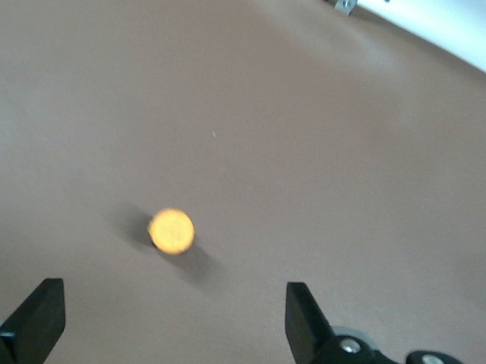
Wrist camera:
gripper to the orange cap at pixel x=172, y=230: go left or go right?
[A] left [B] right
[A]
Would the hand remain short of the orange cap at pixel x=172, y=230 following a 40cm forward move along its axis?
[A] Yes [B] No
[B]
